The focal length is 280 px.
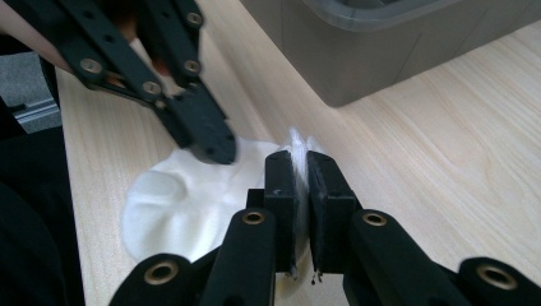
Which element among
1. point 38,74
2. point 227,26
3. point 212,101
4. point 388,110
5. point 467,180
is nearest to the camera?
point 212,101

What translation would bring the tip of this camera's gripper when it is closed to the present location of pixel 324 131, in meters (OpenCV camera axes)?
(0.030, -0.021, 0.084)

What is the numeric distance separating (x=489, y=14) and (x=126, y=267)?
0.933 feet

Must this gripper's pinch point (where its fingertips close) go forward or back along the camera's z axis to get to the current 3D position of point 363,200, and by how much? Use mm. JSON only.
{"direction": "forward", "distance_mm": 57}

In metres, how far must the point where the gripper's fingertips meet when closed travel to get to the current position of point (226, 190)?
0.07

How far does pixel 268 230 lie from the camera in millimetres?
65

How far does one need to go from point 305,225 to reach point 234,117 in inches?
5.21

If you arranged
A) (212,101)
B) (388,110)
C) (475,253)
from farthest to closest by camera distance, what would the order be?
(388,110), (475,253), (212,101)

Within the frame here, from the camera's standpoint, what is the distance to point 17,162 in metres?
0.25

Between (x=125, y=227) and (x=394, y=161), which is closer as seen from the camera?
(x=125, y=227)

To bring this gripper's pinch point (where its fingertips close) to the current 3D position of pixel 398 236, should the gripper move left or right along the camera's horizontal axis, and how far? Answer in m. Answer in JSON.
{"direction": "right", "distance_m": 0.020}

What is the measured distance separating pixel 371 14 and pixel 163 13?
0.318 feet

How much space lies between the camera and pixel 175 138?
0.433 feet

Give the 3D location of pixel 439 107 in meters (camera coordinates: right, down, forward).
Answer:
(0.125, -0.033, 0.204)

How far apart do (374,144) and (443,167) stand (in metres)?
0.04

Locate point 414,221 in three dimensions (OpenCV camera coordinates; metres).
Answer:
(0.084, 0.040, 0.162)

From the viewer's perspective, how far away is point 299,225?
0.09 metres

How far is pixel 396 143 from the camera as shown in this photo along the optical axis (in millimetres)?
189

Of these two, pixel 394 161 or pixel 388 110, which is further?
pixel 388 110

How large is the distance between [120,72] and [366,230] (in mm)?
106

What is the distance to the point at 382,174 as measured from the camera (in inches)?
7.01

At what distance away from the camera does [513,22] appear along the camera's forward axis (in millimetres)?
224

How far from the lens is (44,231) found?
0.22 meters

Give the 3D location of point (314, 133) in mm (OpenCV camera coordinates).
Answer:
(31, -14, 196)

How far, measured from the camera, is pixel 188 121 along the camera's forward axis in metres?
0.12

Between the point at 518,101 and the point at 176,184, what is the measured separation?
0.25m

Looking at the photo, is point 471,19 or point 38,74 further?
point 38,74
